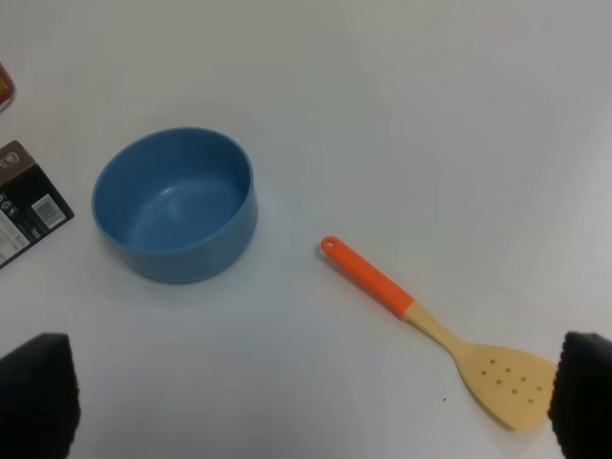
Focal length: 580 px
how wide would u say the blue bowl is 11.0 centimeters wide.
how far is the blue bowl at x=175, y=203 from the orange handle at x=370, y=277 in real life Just about 17.2 centimeters.
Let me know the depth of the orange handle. Estimated at 39.8 centimeters.
